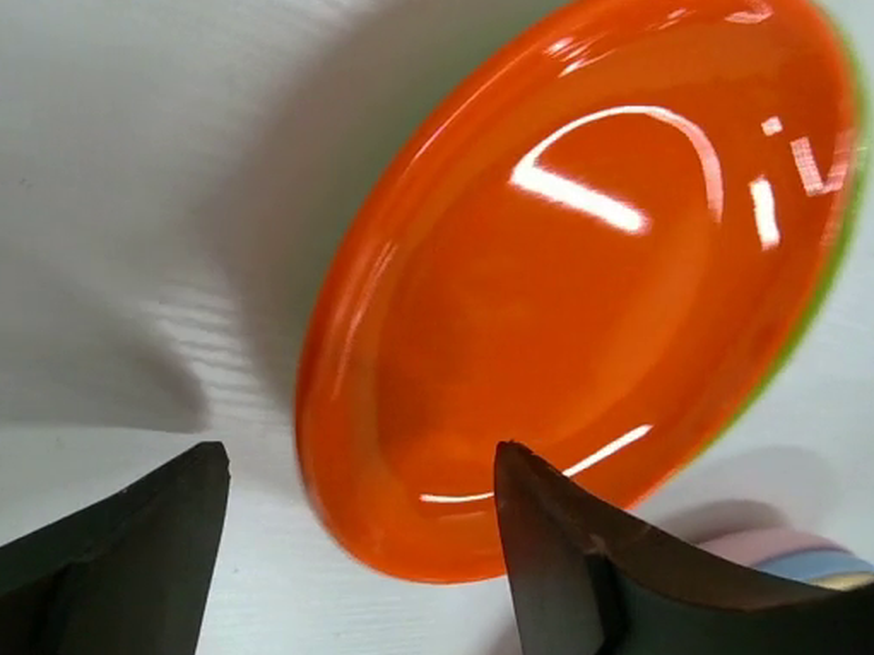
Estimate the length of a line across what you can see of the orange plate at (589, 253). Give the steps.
True size ~ 15.5 cm
Opposite edges: (343, 545), (808, 2)
Size in the image = sqrt((808 - 343)**2 + (545 - 2)**2) = 715 px
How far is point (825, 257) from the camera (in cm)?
18.3
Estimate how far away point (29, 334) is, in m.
0.127
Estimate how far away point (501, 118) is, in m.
0.129
